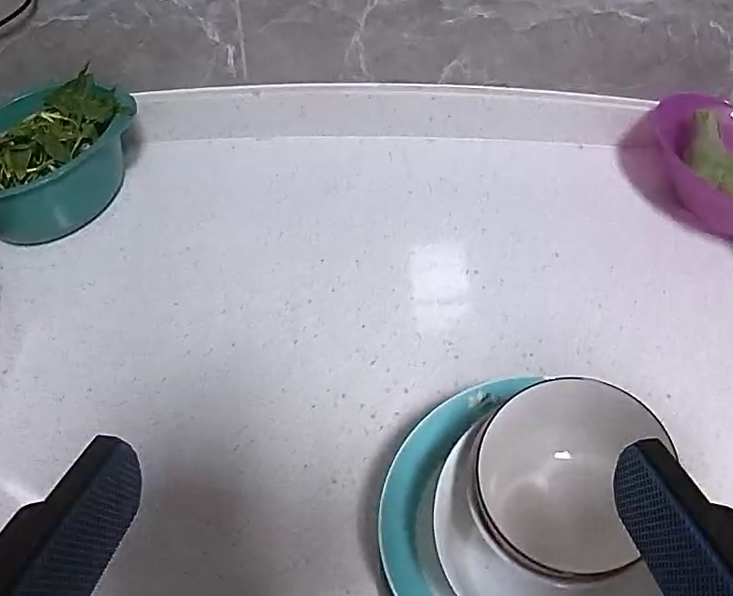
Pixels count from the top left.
- Would you say the small bowl located at 557,490 sits under 24 centimeters away from the camera?
A. Yes
B. No
- B.
- what is distance of the teal plate located at 406,522 to the camera
A. 30.8 centimeters
B. 52.9 centimeters
C. 18.0 centimeters
- A.
- between the spot at 730,132 and the spot at 440,578 which is further from camera
A. the spot at 730,132
B. the spot at 440,578
- A.
- Estimate how far from the lens the spot at 558,74 is.
A. 56.7 centimeters
B. 111.6 centimeters
C. 219.4 centimeters
D. 28.8 centimeters
- A.
